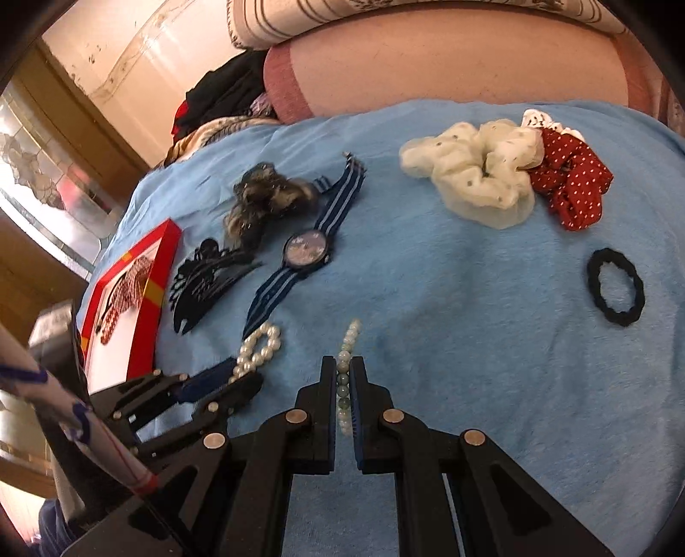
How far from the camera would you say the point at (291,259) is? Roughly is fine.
Around 21 centimetres.
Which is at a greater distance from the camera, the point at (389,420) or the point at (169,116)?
The point at (169,116).
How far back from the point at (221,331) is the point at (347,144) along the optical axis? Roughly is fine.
Around 8 centimetres.
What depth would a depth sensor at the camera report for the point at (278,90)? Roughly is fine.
Around 39 centimetres.
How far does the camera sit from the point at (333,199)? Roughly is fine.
Around 23 centimetres.
